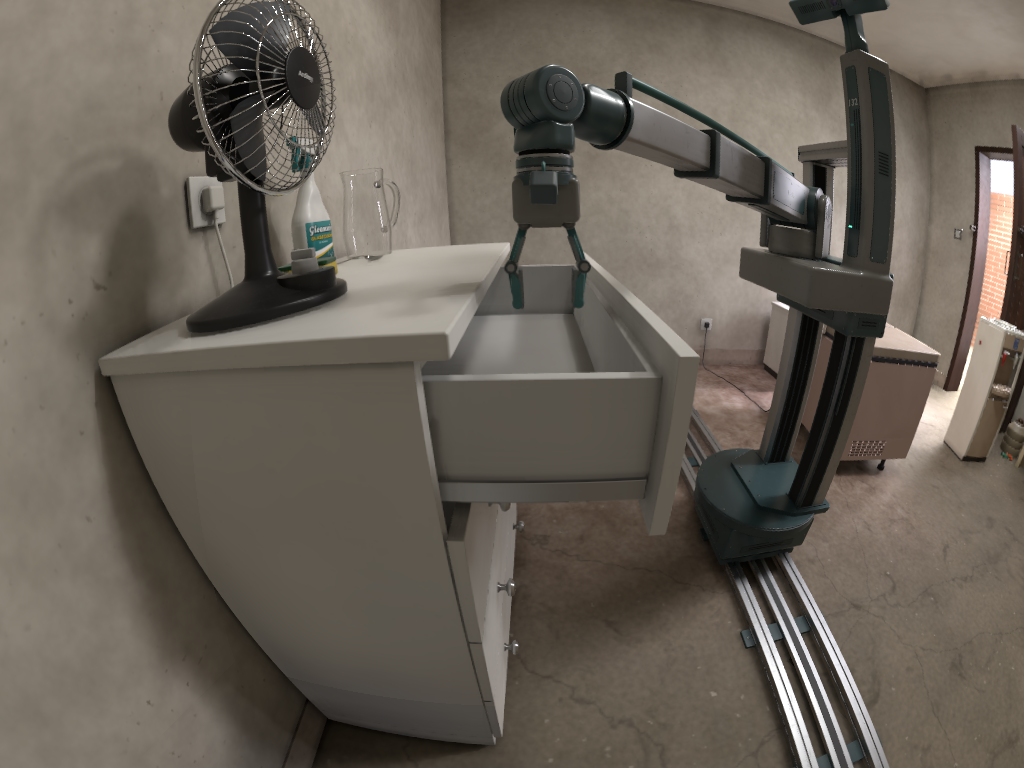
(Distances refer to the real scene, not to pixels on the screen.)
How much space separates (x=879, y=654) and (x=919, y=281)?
134.54 inches

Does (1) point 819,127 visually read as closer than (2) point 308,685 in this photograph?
No

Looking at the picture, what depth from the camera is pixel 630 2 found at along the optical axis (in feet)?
5.630

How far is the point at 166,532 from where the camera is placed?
0.413 metres

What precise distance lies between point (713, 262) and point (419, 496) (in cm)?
265.2

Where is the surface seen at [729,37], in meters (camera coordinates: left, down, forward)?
(-1.433, -2.283, 1.739)

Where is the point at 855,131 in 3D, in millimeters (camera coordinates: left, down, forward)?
(-761, -559, 554)

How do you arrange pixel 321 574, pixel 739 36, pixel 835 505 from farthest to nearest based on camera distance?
pixel 739 36
pixel 835 505
pixel 321 574

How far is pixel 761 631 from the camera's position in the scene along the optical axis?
842mm

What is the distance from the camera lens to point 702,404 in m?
2.161

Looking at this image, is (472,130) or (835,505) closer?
(835,505)

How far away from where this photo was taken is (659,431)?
1.138 ft

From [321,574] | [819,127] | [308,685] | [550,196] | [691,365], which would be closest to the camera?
[691,365]

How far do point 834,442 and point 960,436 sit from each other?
174.9cm

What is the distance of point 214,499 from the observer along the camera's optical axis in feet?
1.276

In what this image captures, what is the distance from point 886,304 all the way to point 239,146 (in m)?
1.193

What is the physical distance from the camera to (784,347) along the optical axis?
1.084 metres

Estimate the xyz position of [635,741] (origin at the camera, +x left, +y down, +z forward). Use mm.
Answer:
(-284, 822, 659)

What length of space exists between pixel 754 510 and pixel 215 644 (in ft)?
4.394

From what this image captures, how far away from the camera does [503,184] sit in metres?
2.297

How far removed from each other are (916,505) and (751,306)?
69.11 inches

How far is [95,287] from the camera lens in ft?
0.996
